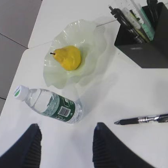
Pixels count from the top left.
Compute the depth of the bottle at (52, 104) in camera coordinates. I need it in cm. 44.1 cm
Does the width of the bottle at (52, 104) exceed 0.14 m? no
